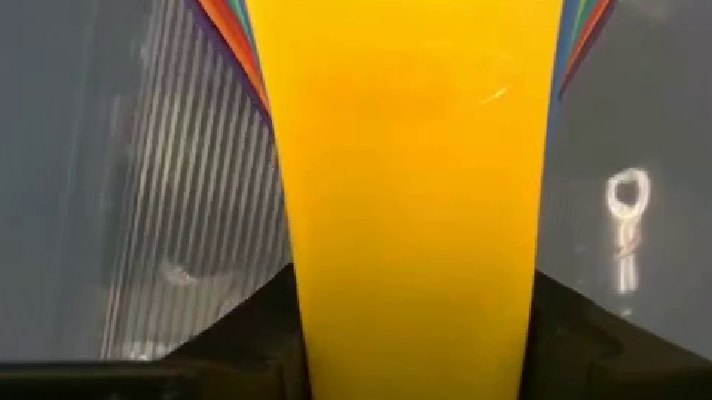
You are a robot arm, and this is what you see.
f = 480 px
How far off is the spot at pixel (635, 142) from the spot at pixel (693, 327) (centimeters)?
8.2 cm
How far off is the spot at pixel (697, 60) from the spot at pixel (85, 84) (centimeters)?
19.9 cm
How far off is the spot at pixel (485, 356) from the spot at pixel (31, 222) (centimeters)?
12.9 cm
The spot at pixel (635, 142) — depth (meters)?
0.163 m
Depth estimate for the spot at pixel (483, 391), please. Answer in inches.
2.9 in
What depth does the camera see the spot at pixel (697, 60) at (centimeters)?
16.6 cm
